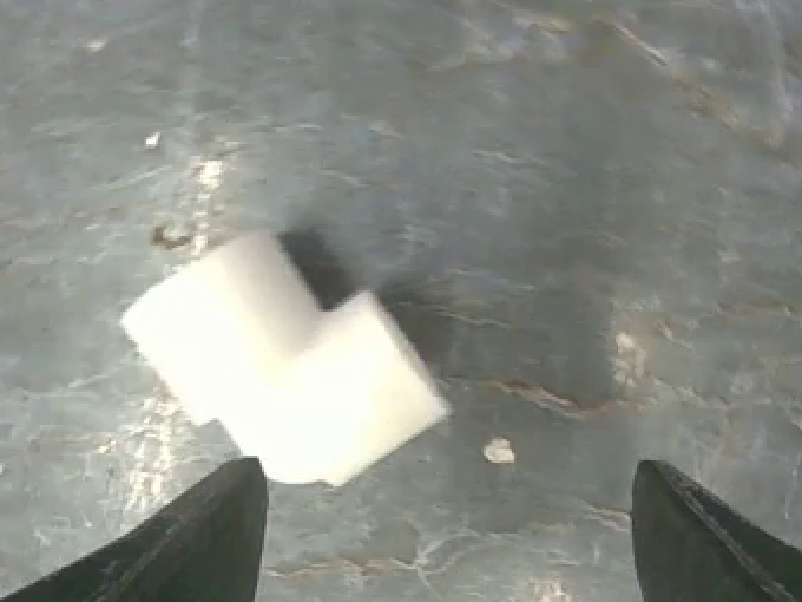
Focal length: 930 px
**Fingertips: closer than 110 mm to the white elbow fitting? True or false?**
True.

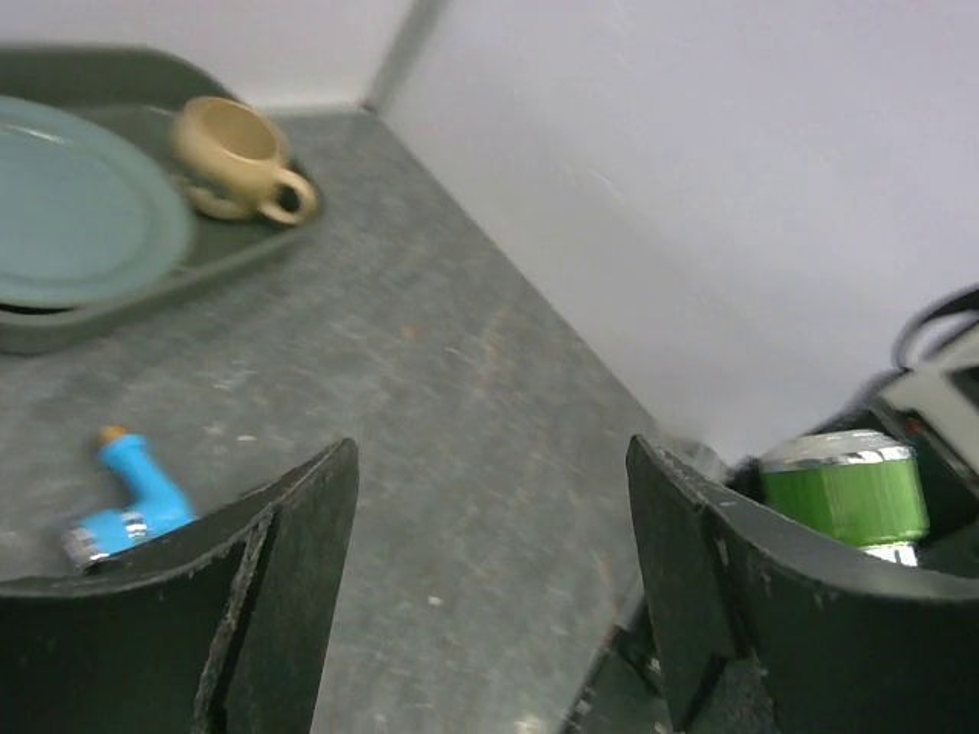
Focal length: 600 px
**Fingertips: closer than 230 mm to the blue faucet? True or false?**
False.

